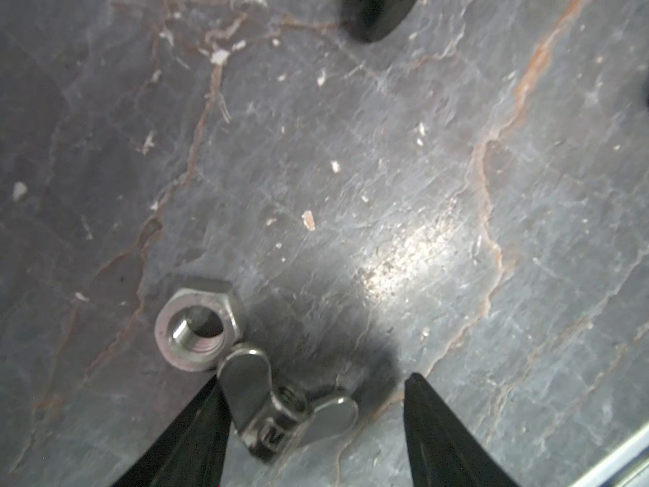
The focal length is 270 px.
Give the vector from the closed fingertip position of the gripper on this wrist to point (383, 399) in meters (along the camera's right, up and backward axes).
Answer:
(0.026, -0.008, -0.011)

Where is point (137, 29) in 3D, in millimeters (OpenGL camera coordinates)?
(-55, 59, -76)

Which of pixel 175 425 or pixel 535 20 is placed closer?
pixel 175 425

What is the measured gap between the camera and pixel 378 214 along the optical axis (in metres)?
0.10

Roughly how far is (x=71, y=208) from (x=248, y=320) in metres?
0.06

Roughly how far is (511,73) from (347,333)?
0.10 metres

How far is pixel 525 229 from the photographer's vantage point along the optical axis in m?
0.10

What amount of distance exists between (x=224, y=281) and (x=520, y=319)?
0.370 ft

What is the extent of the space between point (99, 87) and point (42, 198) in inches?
1.42

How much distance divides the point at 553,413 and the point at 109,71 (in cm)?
20.0

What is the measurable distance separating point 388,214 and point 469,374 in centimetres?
6.9

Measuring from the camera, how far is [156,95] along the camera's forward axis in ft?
0.26

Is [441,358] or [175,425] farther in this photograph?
[441,358]

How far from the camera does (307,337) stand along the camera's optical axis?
99mm

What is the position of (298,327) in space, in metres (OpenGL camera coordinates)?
(-0.009, -0.028, -0.098)

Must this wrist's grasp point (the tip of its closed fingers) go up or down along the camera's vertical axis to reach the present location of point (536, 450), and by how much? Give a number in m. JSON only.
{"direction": "down", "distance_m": 0.034}

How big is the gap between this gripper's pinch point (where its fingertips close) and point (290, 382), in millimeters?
10

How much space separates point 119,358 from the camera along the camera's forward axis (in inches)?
3.57

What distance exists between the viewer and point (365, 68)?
3.43 inches

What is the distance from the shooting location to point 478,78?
0.09 meters

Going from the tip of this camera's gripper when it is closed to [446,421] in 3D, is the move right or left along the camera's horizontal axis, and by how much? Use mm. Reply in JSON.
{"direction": "right", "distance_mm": 36}

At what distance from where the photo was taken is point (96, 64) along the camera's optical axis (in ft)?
0.25

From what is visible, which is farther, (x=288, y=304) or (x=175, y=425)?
(x=288, y=304)

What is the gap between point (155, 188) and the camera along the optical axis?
8.4cm

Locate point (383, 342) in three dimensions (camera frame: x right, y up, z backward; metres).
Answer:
(0.022, -0.034, -0.103)
